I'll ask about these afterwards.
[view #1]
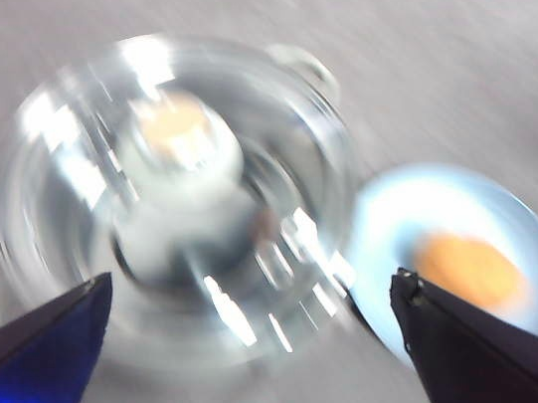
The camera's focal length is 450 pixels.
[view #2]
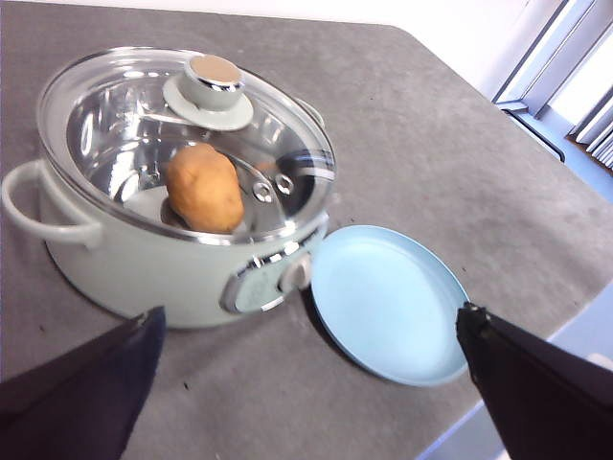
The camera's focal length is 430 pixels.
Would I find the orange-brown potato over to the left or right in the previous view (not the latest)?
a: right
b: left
a
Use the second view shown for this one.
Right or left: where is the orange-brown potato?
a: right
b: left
b
